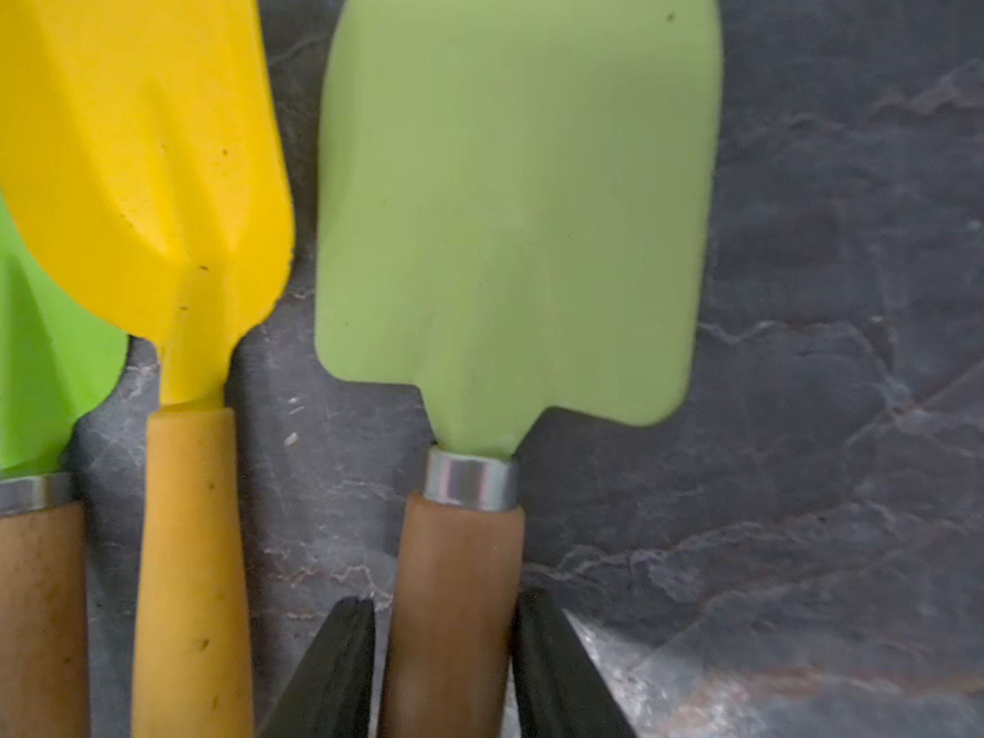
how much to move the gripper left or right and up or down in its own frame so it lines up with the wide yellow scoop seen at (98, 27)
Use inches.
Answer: Left 2.8 inches / up 3.9 inches.
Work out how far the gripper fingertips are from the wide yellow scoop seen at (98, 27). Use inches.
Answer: 5.2 inches.
